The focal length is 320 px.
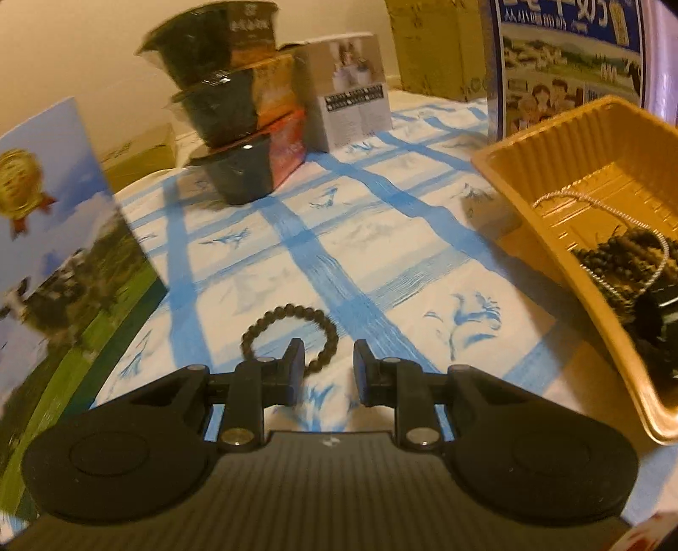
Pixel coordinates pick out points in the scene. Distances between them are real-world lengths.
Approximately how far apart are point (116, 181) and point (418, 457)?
27.59 inches

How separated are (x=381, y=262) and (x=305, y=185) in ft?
0.59

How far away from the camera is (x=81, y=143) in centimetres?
16.5

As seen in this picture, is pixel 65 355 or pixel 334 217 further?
pixel 334 217

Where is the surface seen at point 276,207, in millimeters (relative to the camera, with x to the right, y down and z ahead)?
(-59, -67, 343)

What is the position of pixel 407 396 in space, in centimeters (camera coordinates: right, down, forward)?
(2.0, 3.4, 7.7)

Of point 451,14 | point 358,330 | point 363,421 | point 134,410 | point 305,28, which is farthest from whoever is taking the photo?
point 305,28

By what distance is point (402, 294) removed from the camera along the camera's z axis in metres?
0.21

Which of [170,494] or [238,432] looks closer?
[170,494]

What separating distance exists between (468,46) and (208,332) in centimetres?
76.9

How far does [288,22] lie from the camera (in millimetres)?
781

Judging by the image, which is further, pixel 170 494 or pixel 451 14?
pixel 451 14

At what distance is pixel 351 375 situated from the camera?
0.566 feet

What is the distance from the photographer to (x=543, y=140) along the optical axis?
0.22 m

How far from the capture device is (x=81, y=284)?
0.18 metres

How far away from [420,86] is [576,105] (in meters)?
0.58

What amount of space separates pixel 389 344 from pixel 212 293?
15.2 centimetres

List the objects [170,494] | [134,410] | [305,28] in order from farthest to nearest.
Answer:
[305,28]
[134,410]
[170,494]

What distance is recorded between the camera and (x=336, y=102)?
16.59 inches

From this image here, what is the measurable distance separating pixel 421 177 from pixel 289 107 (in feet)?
0.69

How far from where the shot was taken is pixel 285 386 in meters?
0.09

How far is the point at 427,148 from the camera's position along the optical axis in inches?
16.07

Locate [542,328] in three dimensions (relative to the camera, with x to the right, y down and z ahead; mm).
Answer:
(134, 38, 164)
